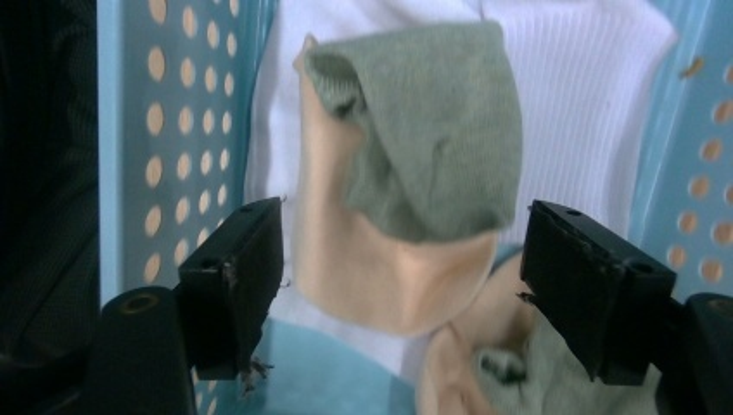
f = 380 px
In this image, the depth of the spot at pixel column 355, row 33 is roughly 6.0 inches.
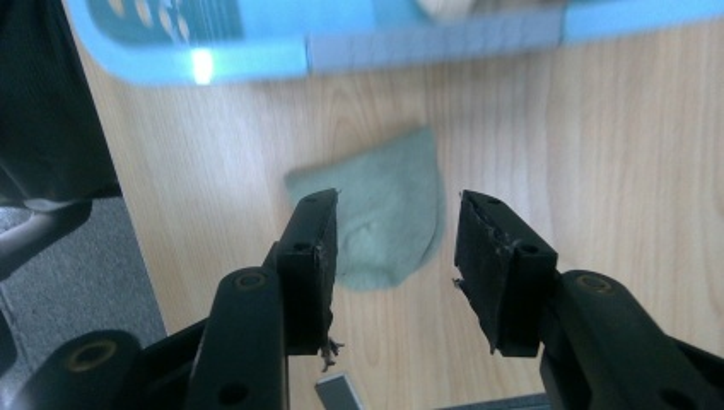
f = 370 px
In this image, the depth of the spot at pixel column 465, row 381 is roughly 9.5 inches.
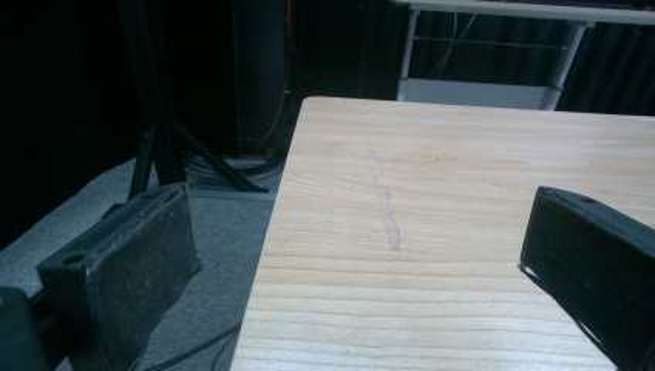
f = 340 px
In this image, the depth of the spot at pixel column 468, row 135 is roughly 16.6 inches.
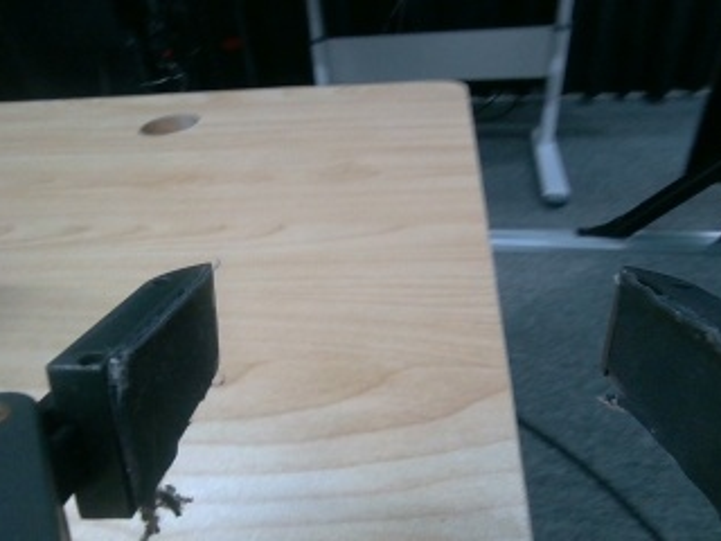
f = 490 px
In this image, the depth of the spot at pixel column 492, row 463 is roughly 5.6 inches.
